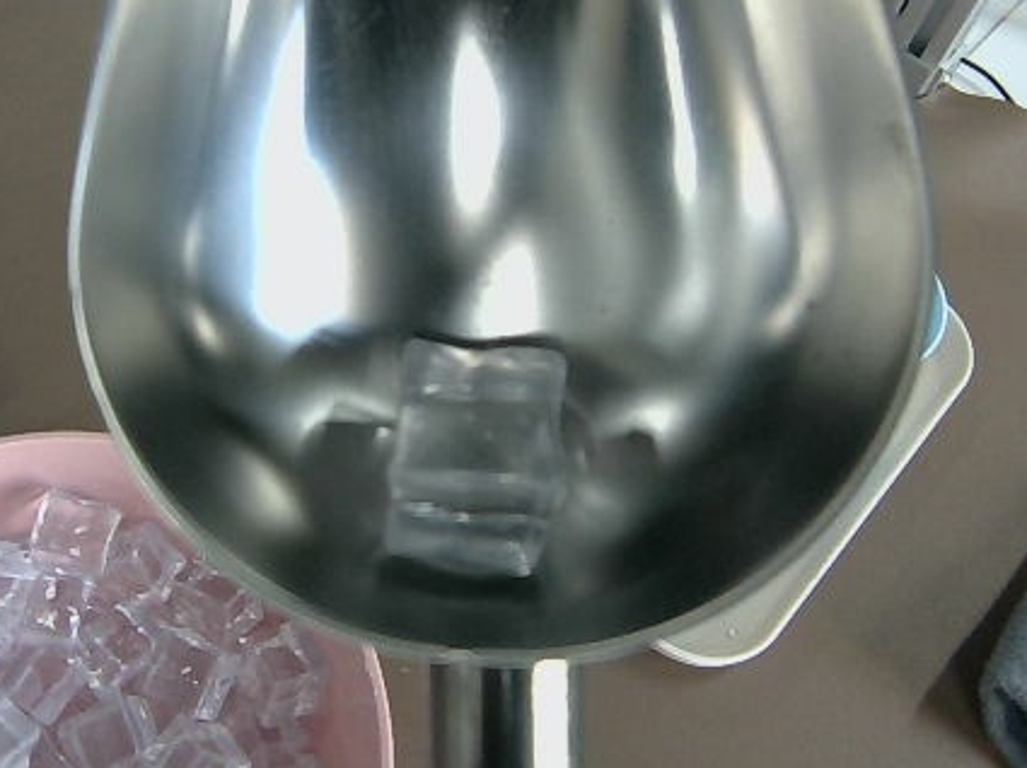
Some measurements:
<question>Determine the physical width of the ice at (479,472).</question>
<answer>2.1 cm</answer>
